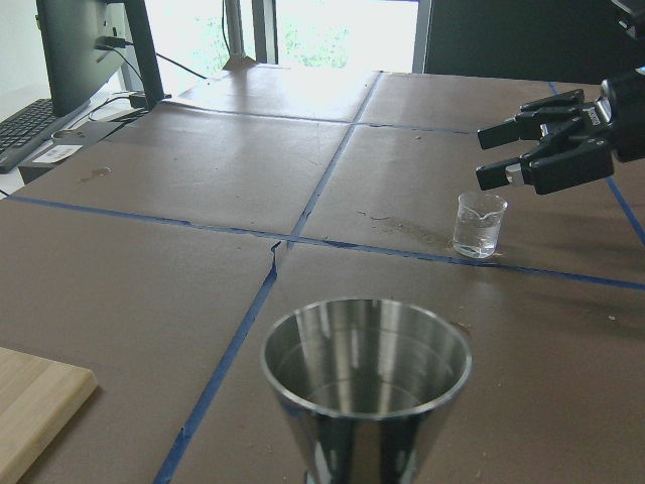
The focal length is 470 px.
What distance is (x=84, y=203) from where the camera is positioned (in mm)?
610

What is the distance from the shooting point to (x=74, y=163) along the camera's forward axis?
0.71 m

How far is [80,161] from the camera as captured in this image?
718mm

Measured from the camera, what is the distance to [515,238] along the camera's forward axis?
0.54m

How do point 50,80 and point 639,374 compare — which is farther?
point 50,80

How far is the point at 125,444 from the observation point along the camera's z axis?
1.066ft

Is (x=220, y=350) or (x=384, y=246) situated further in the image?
(x=384, y=246)

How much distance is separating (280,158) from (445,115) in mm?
367

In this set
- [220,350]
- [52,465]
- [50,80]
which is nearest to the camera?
[52,465]

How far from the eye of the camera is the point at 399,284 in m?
0.47

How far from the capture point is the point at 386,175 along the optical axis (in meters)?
0.68

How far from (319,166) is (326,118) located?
0.722 feet

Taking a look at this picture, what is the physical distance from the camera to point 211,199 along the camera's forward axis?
0.62 m

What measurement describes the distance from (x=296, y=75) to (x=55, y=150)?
1.877ft

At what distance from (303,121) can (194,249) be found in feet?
1.43

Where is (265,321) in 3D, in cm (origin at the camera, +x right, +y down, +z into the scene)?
(-5.2, 7.0, 42.7)

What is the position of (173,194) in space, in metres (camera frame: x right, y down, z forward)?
(-0.201, -0.068, 0.633)

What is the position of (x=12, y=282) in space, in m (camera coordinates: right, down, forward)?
(-0.314, 0.039, 0.472)

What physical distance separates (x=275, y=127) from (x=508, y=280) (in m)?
0.52

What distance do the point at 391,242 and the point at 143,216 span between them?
30.8cm

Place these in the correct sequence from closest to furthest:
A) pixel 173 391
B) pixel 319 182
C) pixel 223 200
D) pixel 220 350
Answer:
pixel 173 391 < pixel 220 350 < pixel 223 200 < pixel 319 182

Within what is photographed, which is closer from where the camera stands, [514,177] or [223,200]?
[514,177]

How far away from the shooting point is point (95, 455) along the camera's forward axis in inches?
12.49
